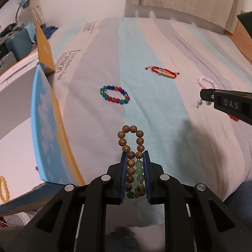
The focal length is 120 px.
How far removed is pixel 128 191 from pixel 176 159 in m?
0.134

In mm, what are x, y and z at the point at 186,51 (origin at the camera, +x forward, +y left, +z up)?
(451, -293, 374)

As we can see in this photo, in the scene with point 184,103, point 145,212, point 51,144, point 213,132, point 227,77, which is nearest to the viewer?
point 51,144

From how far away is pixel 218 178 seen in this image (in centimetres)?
17.3

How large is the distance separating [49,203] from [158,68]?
1.273 feet

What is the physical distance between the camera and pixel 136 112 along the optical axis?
9.90 inches

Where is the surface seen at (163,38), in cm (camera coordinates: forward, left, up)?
(53.1, -20.3, 51.0)

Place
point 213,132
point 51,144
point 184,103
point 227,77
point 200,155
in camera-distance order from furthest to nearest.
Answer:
point 227,77 → point 184,103 → point 213,132 → point 200,155 → point 51,144

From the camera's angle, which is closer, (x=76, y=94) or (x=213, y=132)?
(x=213, y=132)

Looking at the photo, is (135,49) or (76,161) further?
(135,49)

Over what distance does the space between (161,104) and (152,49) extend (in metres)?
0.326

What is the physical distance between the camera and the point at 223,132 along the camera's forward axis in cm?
22.4

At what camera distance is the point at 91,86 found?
0.963 feet

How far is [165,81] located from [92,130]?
232 mm

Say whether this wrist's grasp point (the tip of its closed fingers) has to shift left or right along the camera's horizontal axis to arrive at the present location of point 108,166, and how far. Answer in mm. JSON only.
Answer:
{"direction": "left", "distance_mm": 41}

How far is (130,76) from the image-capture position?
313 mm

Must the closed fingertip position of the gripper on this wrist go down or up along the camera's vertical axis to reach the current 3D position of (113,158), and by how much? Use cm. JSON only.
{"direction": "down", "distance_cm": 2.0}

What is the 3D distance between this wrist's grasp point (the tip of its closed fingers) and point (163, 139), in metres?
0.111

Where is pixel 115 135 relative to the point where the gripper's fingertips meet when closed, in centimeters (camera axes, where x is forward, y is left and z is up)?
(9.5, 2.9, 1.8)

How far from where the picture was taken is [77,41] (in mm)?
538

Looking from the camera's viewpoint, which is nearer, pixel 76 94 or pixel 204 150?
pixel 204 150

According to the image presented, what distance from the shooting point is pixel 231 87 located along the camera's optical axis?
0.314 m

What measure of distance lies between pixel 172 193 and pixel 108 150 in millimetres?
163

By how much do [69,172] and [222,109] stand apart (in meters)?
0.194

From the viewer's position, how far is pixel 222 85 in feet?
1.038

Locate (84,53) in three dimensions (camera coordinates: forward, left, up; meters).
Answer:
(0.425, 0.185, 0.313)

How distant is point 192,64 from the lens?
0.375 meters
